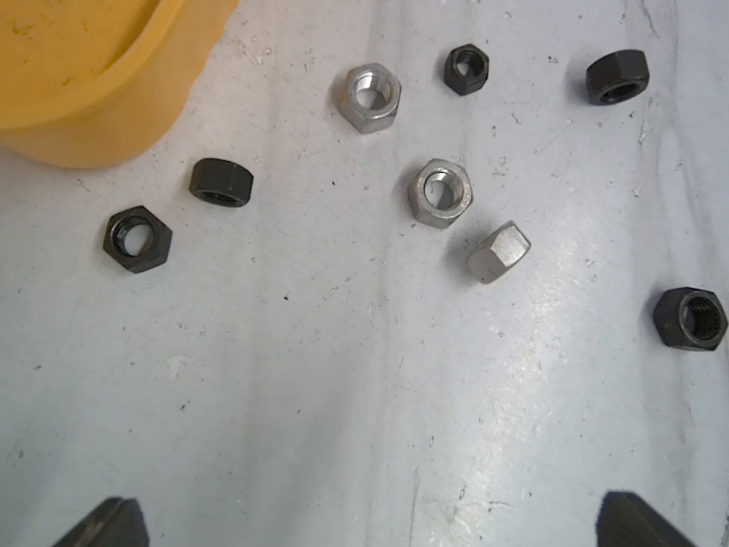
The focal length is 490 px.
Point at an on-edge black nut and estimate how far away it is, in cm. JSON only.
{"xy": [220, 183], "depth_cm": 17.6}
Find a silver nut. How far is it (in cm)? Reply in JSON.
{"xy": [441, 189], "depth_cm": 20.5}
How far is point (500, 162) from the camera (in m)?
0.215
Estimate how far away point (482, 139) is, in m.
0.216
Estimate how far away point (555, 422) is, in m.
0.197
